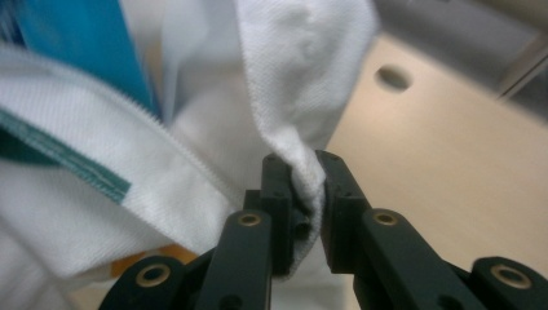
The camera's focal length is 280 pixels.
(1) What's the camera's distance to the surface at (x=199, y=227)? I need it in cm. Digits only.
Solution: 9.5
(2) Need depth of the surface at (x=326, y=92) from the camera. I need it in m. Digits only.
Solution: 0.093
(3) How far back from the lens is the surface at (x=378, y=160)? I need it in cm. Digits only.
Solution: 30.3
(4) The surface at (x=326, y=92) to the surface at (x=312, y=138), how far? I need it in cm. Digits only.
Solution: 1.9
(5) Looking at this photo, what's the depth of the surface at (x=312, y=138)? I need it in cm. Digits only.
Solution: 10.5
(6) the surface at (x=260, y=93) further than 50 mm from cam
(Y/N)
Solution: Y
